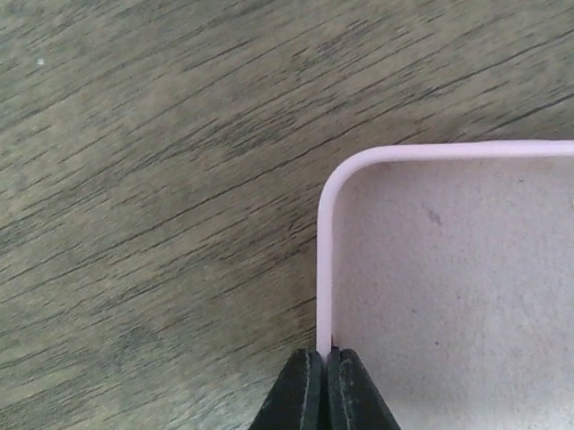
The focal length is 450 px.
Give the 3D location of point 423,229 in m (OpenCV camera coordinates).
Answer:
(0.030, 0.003, 0.095)

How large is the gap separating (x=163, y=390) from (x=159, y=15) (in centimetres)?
8.7

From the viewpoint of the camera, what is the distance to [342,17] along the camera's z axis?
95mm

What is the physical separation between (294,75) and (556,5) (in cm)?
5.7

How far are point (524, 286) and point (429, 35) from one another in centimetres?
5.8

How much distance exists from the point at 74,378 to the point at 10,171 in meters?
0.052

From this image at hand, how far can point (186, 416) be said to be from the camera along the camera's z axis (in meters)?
0.107

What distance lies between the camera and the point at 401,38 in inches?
3.69

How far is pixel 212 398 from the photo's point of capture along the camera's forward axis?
106mm

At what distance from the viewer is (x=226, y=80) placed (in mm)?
100

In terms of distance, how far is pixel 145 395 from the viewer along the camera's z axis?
0.109 meters

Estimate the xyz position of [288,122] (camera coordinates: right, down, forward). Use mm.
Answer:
(0, -20, 99)

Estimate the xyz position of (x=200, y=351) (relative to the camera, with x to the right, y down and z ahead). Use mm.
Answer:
(-20, 32, 106)

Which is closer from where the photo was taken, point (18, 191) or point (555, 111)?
point (555, 111)

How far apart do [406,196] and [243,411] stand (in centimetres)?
6.3

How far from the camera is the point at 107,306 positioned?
0.356ft

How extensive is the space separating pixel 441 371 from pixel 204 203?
6.5 centimetres

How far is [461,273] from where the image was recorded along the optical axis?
0.095m

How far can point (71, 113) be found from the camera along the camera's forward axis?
0.107m
